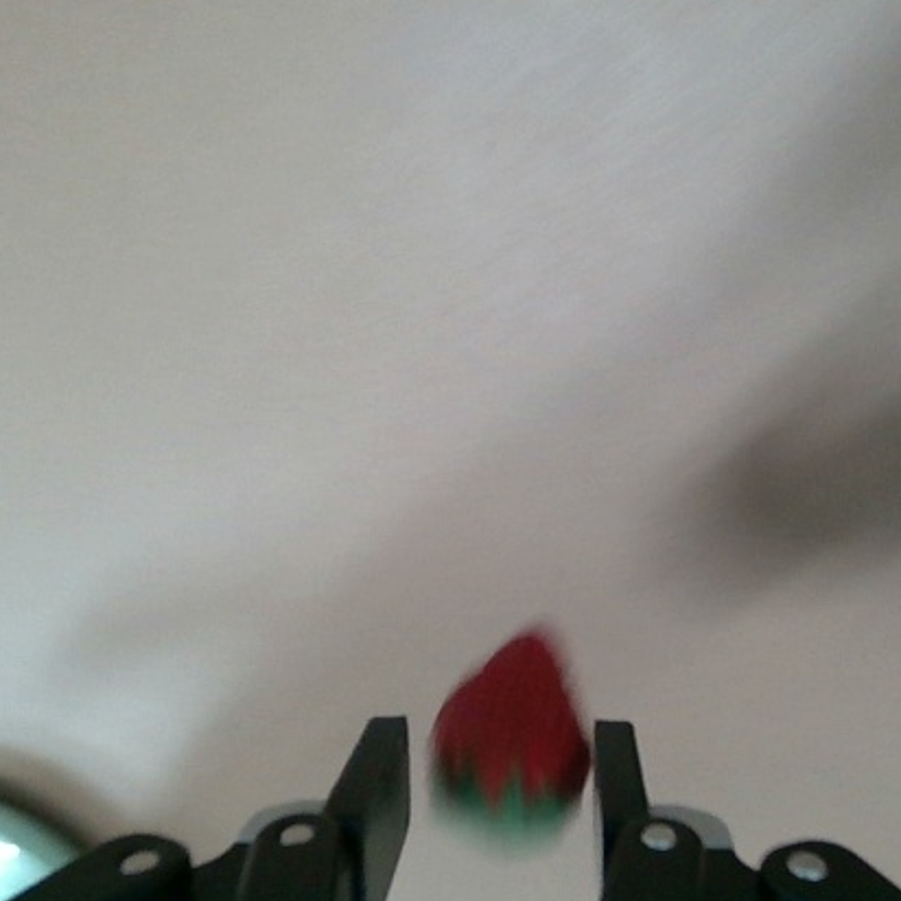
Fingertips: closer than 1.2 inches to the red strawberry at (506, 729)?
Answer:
yes
